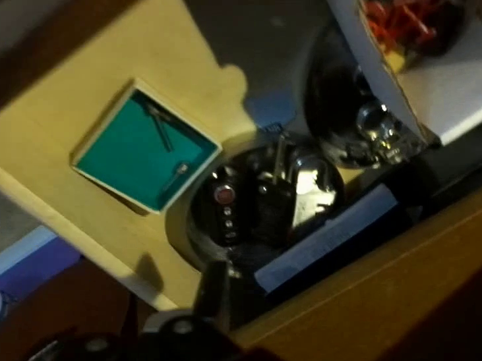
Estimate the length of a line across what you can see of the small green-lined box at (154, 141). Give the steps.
Actual size: about 7.1 cm
Endpoints: (115, 193), (176, 113)
Apparent size = sqrt((176 - 115)^2 + (193 - 113)^2) = 101 px
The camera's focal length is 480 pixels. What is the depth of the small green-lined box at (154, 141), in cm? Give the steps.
Depth = focal length * actual size / apparent size = 480 * 7.1 / 101 = 33.7 cm
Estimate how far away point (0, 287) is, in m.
1.278
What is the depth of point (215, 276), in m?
0.142
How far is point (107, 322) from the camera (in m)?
0.741
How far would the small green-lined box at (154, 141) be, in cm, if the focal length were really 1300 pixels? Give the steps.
Depth = focal length * actual size / apparent size = 1300 * 7.1 / 101 = 91.4 cm
